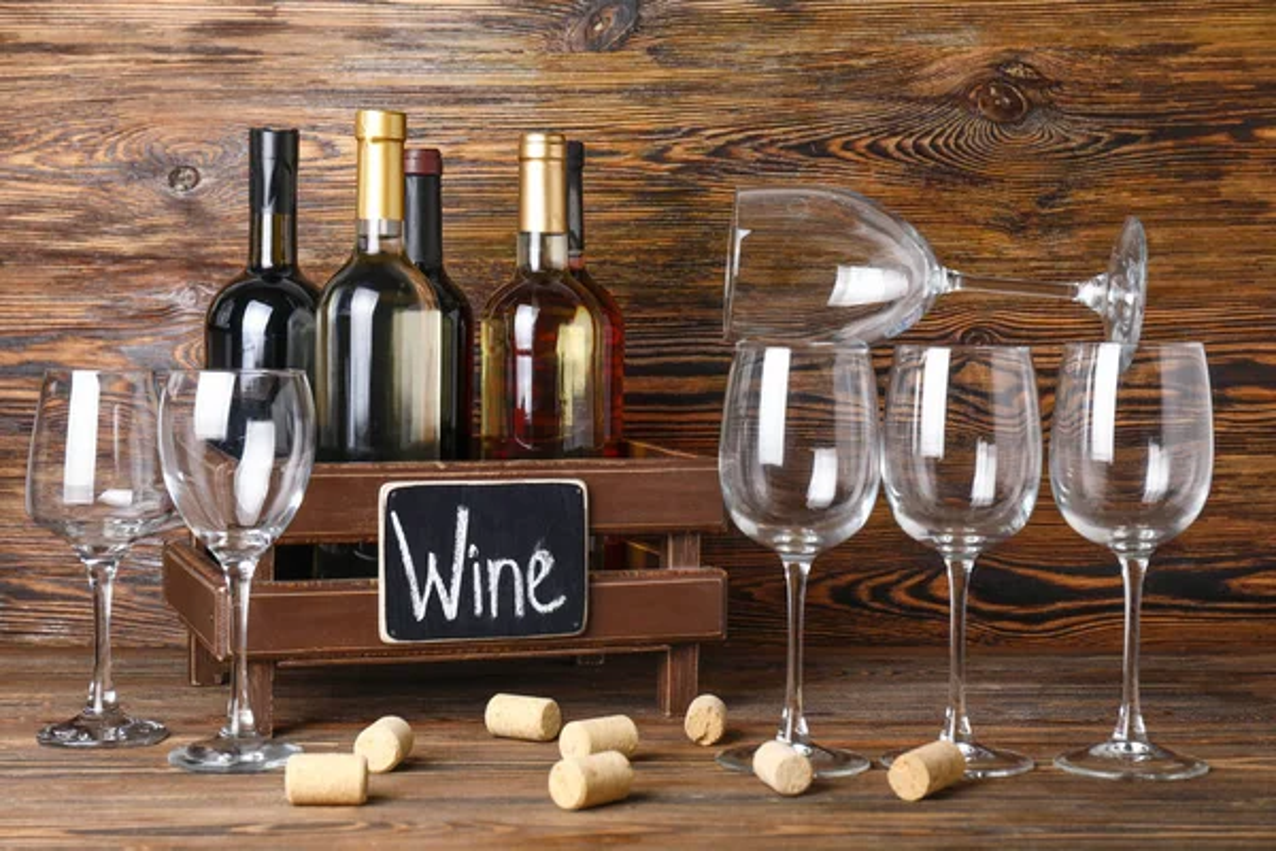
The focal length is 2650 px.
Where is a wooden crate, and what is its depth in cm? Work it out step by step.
Location: (351, 605)
Endpoints: (173, 605), (722, 571)
Apparent size = sqrt((722 - 173)^2 + (605 - 571)^2) = 550 px
True size ≈ 32.6 cm
Depth = focal length * true size / apparent size = 2650 * 32.6 / 550 = 157.1 cm
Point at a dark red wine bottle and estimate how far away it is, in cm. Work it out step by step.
Location: (269, 290)
Endpoints: (264, 128), (277, 575)
Apparent size = sqrt((277 - 264)^2 + (575 - 128)^2) = 447 px
True size ≈ 27.7 cm
Depth = focal length * true size / apparent size = 2650 * 27.7 / 447 = 164.2 cm
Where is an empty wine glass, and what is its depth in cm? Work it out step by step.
Location: (1132, 501)
Endpoints: (1128, 777), (1132, 352)
Apparent size = sqrt((1132 - 1128)^2 + (777 - 352)^2) = 425 px
True size ≈ 23.3 cm
Depth = focal length * true size / apparent size = 2650 * 23.3 / 425 = 145.3 cm
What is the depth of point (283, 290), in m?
1.649
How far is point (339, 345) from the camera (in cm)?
159.2
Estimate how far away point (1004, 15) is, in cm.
186.6
